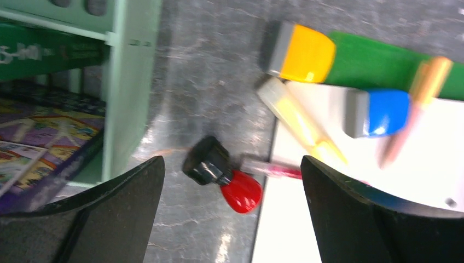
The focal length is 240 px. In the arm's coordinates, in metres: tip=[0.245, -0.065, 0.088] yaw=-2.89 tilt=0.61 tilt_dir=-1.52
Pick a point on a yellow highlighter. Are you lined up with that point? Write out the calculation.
Yellow highlighter: at (274, 94)
Spot straight below the gripper: (221, 128)
Gap right in the image ≈ 0.046 m
Gap up in the image ≈ 0.034 m
Image right, in the arm's axes = (cos(yaw), sin(yaw)) = (cos(-2.89), sin(-2.89)) = (-0.969, -0.249)
Image up, in the arm's axes = (-sin(yaw), cos(yaw)) = (0.249, -0.969)
Move = gap right × image right + gap up × image up = 0.046 × (-0.969, -0.249) + 0.034 × (0.249, -0.969) = (-0.036, -0.044) m
Goal = tip + move = (0.245, -0.065) + (-0.036, -0.044) = (0.209, -0.109) m
Distance to move = √((-0.036)² + (-0.044)²) = 0.057 m
Lined up (within 0.02 m)? 0.057 ≥ 0.02, so no
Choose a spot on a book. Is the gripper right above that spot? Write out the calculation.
Book: at (74, 51)
Spot straight below the gripper: (221, 128)
Gap right in the image ≈ -0.092 m
Gap up in the image ≈ 0.067 m
Image right, in the arm's axes = (cos(yaw), sin(yaw)) = (cos(-2.89), sin(-2.89)) = (-0.969, -0.249)
Image up, in the arm's axes = (-sin(yaw), cos(yaw)) = (0.249, -0.969)
Move = gap right × image right + gap up × image up = -0.092 × (-0.969, -0.249) + 0.067 × (0.249, -0.969) = (0.106, -0.042) m
Goal = tip + move = (0.245, -0.065) + (0.106, -0.042) = (0.351, -0.107) m
Distance to move = √(0.106² + (-0.042)²) = 0.114 m
Lined up (within 0.02 m)? 0.114 ≥ 0.02, so no
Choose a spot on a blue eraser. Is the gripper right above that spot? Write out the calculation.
Blue eraser: at (377, 106)
Spot straight below the gripper: (221, 128)
Gap right in the image ≈ 0.134 m
Gap up in the image ≈ 0.023 m
Image right, in the arm's axes = (cos(yaw), sin(yaw)) = (cos(-2.89), sin(-2.89)) = (-0.969, -0.249)
Image up, in the arm's axes = (-sin(yaw), cos(yaw)) = (0.249, -0.969)
Move = gap right × image right + gap up × image up = 0.134 × (-0.969, -0.249) + 0.023 × (0.249, -0.969) = (-0.124, -0.056) m
Goal = tip + move = (0.245, -0.065) + (-0.124, -0.056) = (0.121, -0.121) m
Distance to move = √((-0.124)² + (-0.056)²) = 0.136 m
Lined up (within 0.02 m)? 0.136 ≥ 0.02, so no
